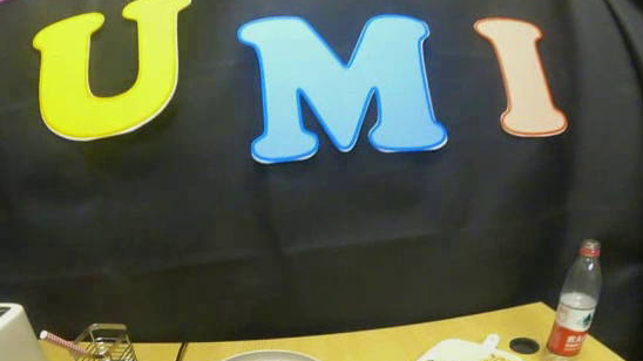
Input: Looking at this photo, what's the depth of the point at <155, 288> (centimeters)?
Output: About 63.3 centimeters
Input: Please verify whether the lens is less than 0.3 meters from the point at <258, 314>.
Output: No
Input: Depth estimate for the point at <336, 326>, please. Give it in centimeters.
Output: About 67.7 centimeters
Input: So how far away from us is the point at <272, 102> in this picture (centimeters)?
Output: About 64.9 centimeters
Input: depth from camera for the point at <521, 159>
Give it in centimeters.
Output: About 70.3 centimeters
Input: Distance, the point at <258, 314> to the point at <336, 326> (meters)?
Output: About 0.154 meters
